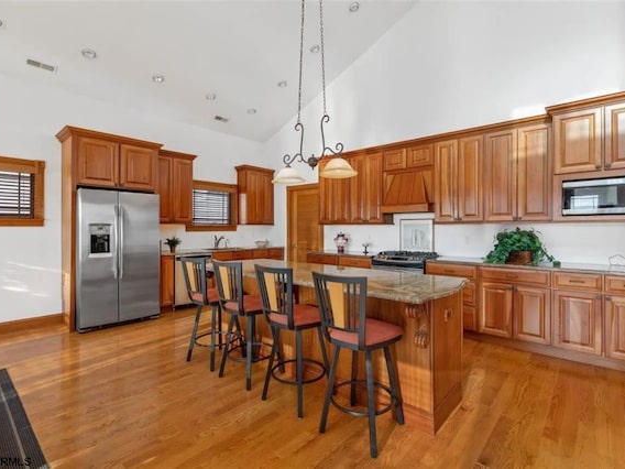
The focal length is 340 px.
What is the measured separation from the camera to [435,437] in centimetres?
210

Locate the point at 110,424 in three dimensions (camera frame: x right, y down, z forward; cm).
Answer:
(-135, 128, 233)

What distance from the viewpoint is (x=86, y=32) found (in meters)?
4.01

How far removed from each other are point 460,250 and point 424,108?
83.6 inches

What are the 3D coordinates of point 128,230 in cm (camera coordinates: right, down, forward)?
(-251, -5, 473)

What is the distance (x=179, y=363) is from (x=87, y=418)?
0.97 metres

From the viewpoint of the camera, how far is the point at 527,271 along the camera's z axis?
11.3 feet

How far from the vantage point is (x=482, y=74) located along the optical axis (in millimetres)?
4335

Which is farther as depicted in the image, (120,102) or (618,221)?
(120,102)

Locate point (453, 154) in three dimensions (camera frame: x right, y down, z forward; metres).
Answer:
(1.84, -1.04, 4.34)

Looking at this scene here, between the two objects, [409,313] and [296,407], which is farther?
[296,407]

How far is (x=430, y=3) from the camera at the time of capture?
4.79 m

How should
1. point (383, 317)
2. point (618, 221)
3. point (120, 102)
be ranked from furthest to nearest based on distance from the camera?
point (120, 102) → point (618, 221) → point (383, 317)

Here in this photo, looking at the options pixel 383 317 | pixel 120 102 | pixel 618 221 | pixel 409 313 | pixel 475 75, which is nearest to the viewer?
pixel 409 313

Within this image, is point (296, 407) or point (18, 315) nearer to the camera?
point (296, 407)

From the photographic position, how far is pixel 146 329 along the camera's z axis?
4509mm

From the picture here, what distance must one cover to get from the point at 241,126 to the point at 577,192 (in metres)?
5.44

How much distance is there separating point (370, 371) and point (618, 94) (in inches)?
137

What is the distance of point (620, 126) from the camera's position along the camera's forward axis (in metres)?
3.10

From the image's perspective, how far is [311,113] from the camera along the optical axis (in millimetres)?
6442

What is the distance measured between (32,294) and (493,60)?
6696 millimetres

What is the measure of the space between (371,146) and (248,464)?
15.1ft

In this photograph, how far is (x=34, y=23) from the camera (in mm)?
3799
